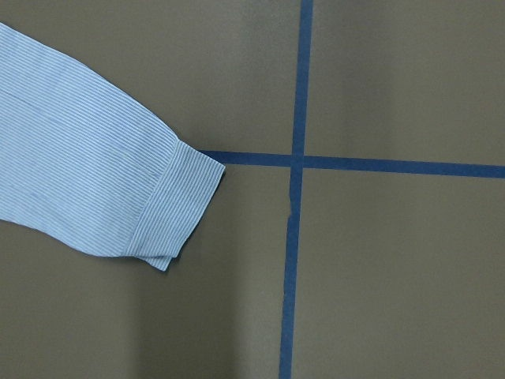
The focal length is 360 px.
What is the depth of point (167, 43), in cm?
30.2
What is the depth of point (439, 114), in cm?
29.2
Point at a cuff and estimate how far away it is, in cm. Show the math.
Location: (183, 193)
Edge pixels: (148, 262), (202, 154)
Size in the image = √((202 − 148)² + (262 − 154)²) = 121 px
True size ≈ 9.8 cm
Distance from the camera = focal length × true size ÷ size in the image = 360 × 9.8 ÷ 121 = 29.2 cm
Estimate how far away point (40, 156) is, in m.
0.31
